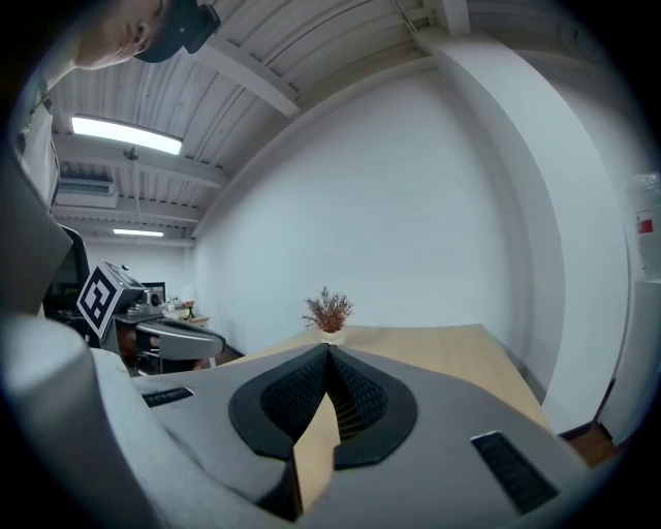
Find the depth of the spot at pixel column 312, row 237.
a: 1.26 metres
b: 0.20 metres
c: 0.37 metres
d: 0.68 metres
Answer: a
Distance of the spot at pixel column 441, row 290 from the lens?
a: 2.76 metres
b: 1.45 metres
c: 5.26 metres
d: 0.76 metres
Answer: d
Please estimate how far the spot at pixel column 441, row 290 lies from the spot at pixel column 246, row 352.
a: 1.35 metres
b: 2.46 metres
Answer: b
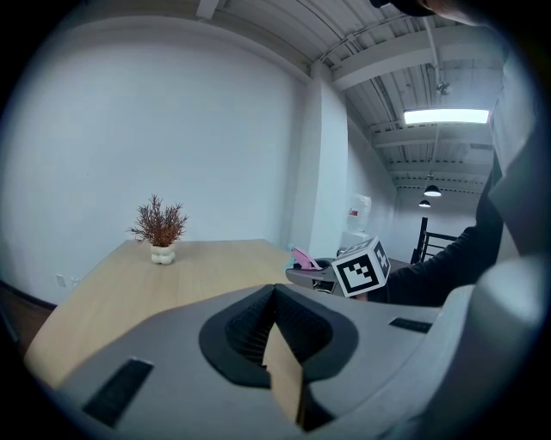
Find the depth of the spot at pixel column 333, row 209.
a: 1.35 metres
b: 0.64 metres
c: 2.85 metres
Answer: a
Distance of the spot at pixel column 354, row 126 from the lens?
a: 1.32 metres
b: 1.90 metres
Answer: b
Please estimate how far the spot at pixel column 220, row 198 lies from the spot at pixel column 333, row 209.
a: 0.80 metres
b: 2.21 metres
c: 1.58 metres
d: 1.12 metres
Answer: d
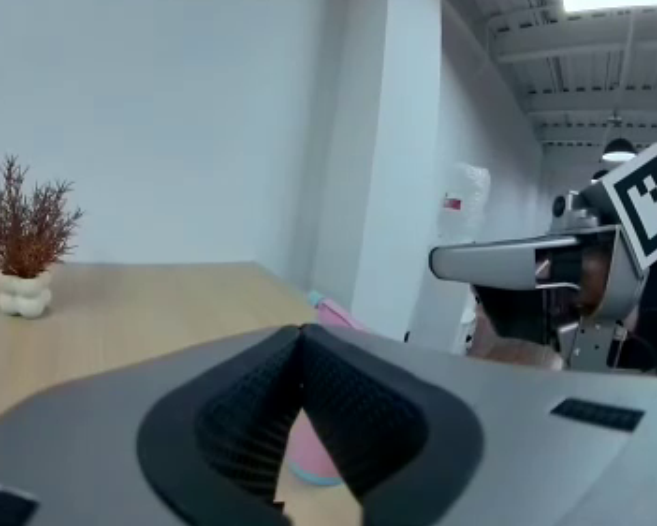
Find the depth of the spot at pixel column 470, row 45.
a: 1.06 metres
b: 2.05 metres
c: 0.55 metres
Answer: b
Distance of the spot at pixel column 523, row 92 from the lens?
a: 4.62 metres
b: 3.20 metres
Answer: b
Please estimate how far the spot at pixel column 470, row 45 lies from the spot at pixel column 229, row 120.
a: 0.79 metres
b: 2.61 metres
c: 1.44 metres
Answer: b
